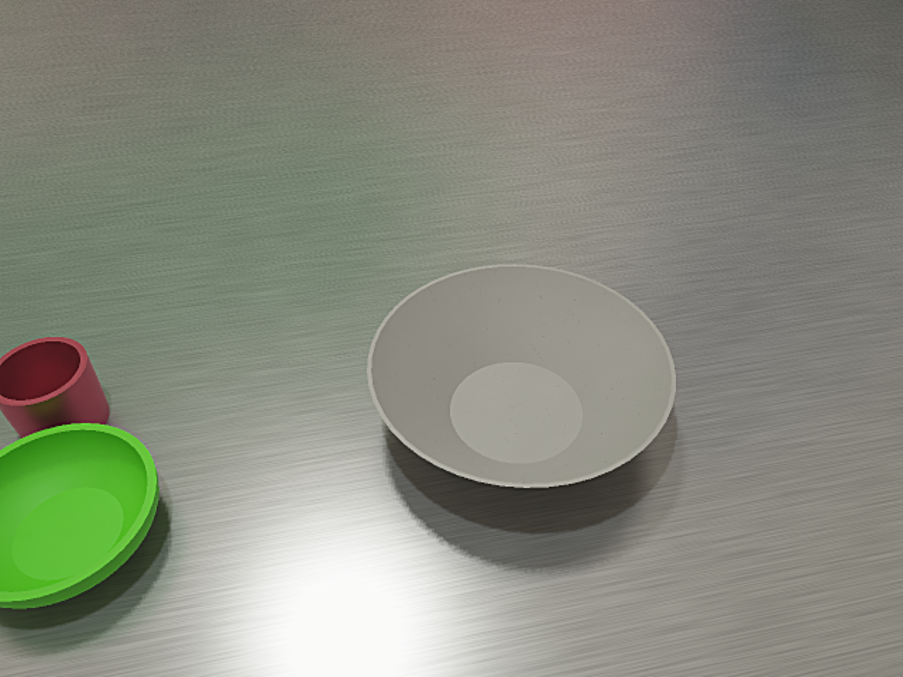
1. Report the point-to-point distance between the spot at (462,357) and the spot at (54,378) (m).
0.238
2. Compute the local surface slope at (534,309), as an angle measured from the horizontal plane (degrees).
44
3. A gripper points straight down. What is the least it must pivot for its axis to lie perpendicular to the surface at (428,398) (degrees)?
43
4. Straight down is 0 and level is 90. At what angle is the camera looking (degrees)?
46
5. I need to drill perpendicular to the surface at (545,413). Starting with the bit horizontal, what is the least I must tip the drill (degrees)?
90
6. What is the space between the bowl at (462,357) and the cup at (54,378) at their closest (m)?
0.152
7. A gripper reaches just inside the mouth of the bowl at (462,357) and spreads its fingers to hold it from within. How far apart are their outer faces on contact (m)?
0.159
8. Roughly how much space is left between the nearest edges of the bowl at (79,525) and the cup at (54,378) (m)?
0.005
